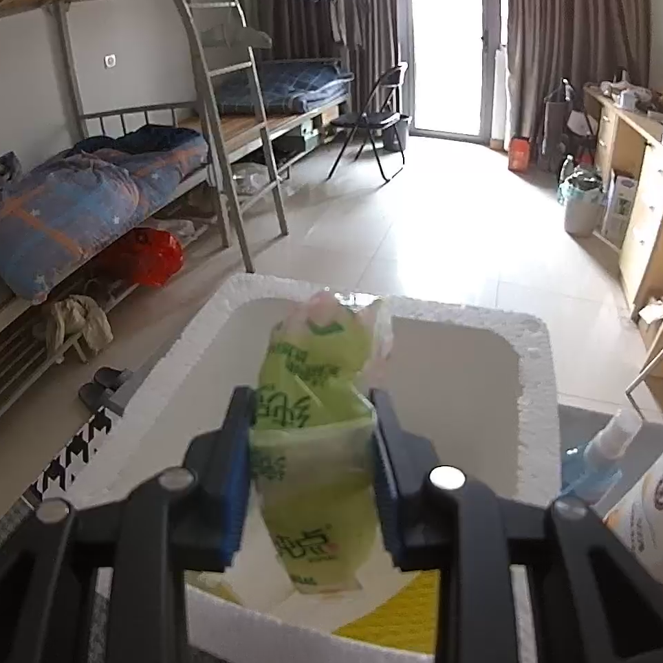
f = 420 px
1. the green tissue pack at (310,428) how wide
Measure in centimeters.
2.9 cm
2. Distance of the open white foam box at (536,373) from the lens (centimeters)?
16.0 cm
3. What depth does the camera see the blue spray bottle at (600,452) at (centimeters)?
17.9 cm
